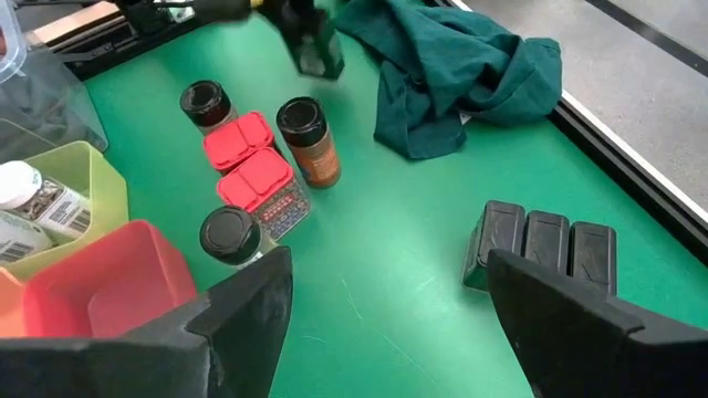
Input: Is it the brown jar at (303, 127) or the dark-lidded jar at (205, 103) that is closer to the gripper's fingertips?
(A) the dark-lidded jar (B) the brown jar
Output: B
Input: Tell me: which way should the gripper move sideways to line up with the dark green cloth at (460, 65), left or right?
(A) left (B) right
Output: B
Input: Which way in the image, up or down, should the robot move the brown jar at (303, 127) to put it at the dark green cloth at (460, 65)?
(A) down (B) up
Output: B
